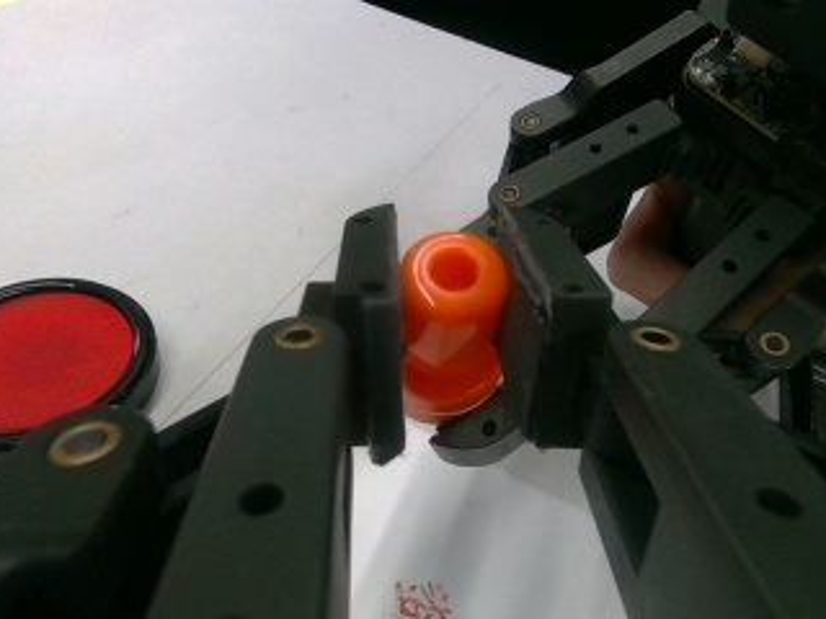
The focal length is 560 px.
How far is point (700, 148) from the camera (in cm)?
13.1
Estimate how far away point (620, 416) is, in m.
0.069
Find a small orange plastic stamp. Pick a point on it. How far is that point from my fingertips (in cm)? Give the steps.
Where the fingertips would meet: at (432, 285), depth ≈ 10.8 cm
Small orange plastic stamp: at (455, 279), depth ≈ 9.9 cm
Forward = object depth - fingertip depth = 9.9 - 10.8 = -0.9 cm
Right of the fingertips ≈ 0.4 cm
Down from the fingertips ≈ -0.1 cm
Straight-line distance = √(forward² + right² + down²) = √((-0.9)² + 0.4² + (-0.1)²) = 1.0 cm
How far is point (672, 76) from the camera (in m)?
0.140
